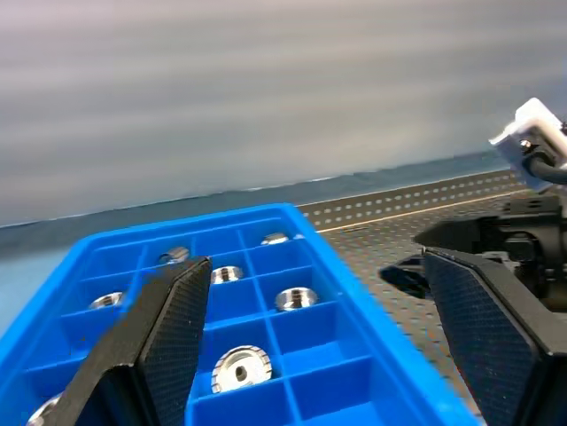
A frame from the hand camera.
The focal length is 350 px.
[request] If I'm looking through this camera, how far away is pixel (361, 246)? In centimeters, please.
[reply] I'd estimate 48.1 centimeters.
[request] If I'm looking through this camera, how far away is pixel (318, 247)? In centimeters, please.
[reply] I'd estimate 31.6 centimeters.
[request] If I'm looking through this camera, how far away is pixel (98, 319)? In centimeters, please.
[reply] I'd estimate 29.2 centimeters.
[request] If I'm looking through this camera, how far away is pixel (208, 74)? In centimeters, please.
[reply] I'd estimate 59.9 centimeters.
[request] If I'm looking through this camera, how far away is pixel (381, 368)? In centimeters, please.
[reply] I'd estimate 20.6 centimeters.
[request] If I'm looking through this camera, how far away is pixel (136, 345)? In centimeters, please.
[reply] I'd estimate 6.2 centimeters.
